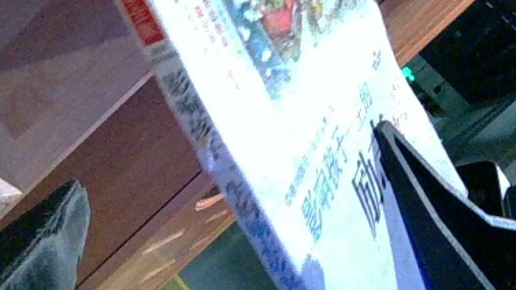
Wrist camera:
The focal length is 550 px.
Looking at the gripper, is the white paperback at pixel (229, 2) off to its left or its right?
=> left
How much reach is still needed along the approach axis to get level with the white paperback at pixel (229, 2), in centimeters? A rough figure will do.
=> 5
